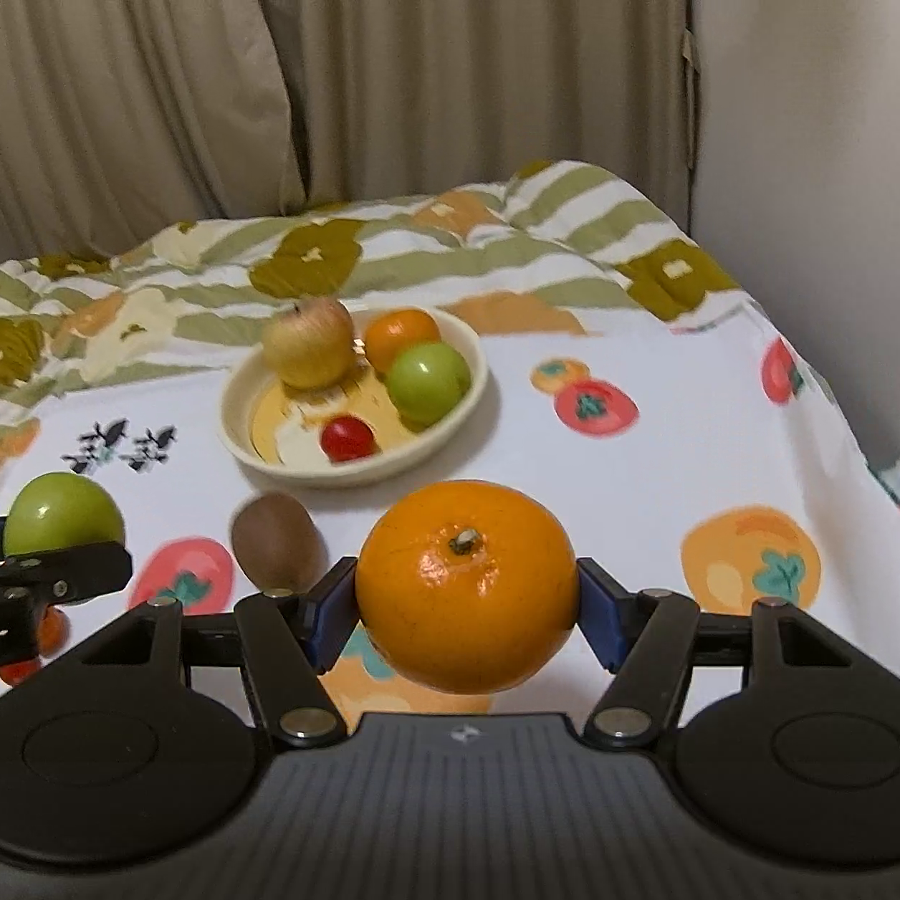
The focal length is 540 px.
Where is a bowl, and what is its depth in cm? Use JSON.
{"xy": [241, 395], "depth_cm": 38.5}
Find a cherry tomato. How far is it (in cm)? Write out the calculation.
Pixel: (348, 438)
Edges: (320, 443), (372, 433)
Apparent size = √((372 − 320)² + (443 − 433)²) = 53 px
Physical size ≈ 3.4 cm
Depth = focal length × physical size / apparent size = 540 × 3.4 / 53 = 34.6 cm
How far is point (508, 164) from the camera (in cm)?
130.0
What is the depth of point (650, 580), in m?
0.267
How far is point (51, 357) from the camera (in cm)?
89.5
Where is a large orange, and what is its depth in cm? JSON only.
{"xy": [468, 570], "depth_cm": 11.0}
